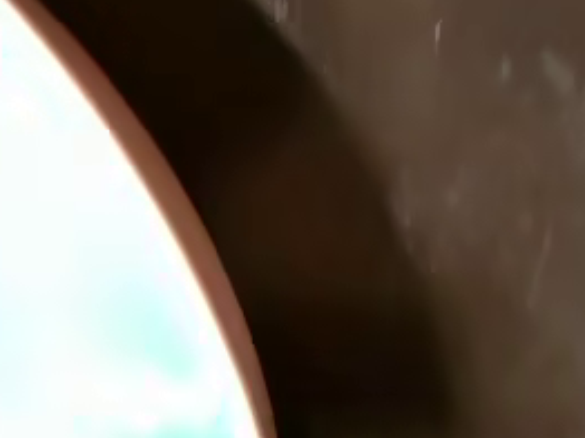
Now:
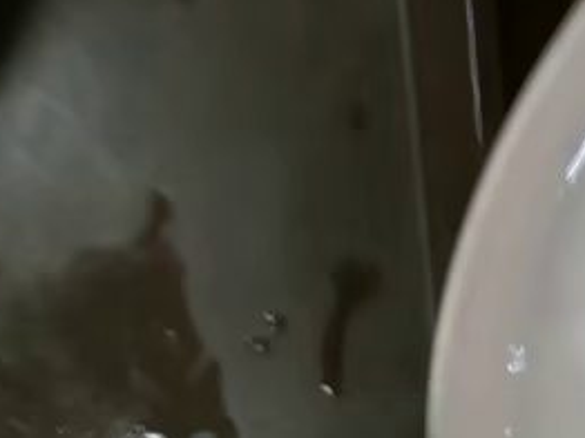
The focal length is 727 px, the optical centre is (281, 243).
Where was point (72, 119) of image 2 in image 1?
out of view
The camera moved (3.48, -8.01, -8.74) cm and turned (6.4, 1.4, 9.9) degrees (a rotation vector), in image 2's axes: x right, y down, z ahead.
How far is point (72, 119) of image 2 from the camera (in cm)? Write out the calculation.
In image 1: out of view, so can't triangulate
Depth by eye ~ 14.9 cm
